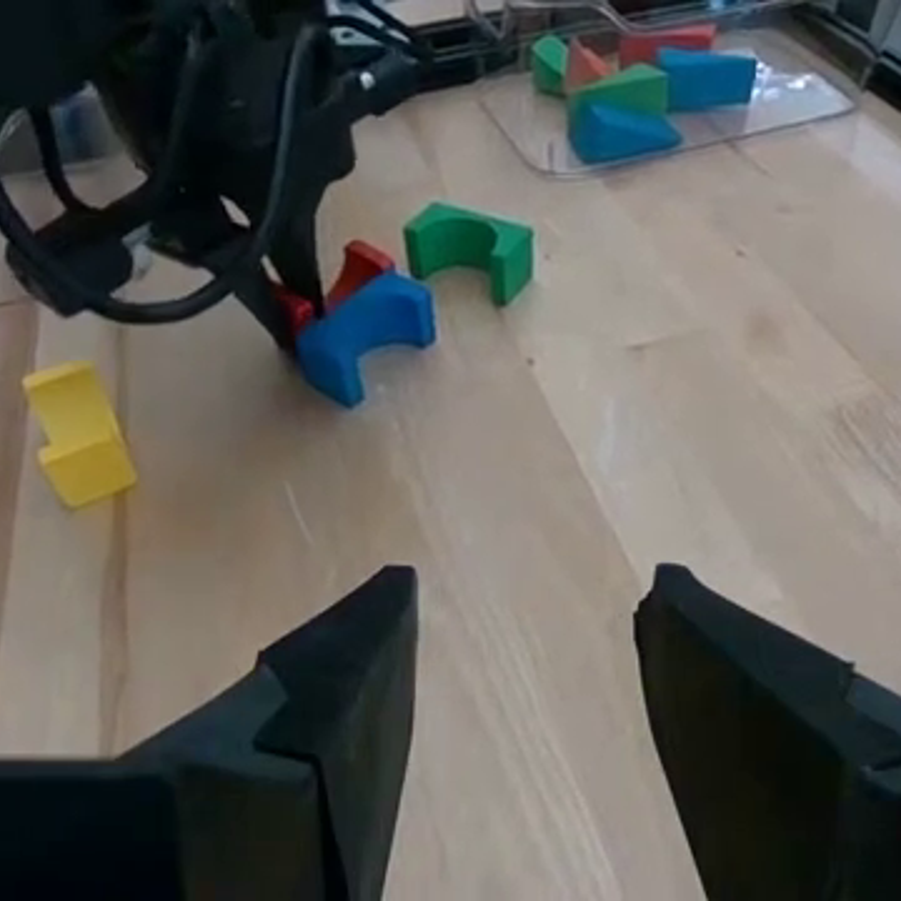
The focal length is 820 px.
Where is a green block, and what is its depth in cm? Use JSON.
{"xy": [459, 236], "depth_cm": 42.2}
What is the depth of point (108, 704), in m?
0.280
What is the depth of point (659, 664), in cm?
9.6
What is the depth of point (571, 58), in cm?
51.5
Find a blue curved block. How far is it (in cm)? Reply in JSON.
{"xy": [614, 133], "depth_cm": 49.0}
